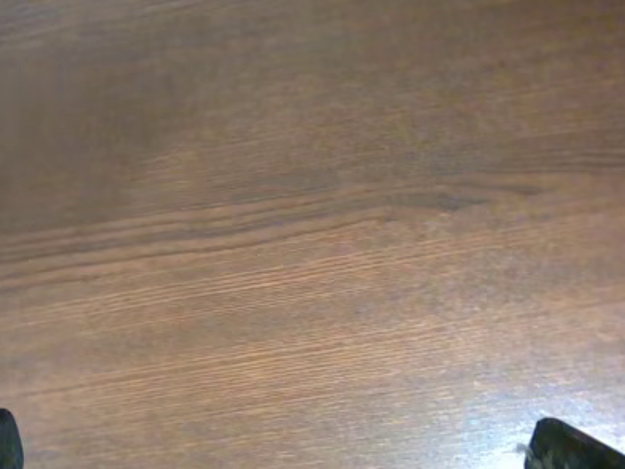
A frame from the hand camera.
In camera coordinates, the surface at <242, 100> has a depth of 351 mm.
From where the picture was taken, the surface at <7, 182> is about 339 mm away.
From where the picture was taken, the surface at <285, 3> is about 365 mm away.
As far as I can tell, the surface at <202, 188> is 340 mm from the camera.
The picture puts the surface at <275, 24> at a depth of 362 mm.
The surface at <221, 313> is at a depth of 325 mm.
Seen from the camera, the surface at <584, 282> lies at a depth of 332 mm.
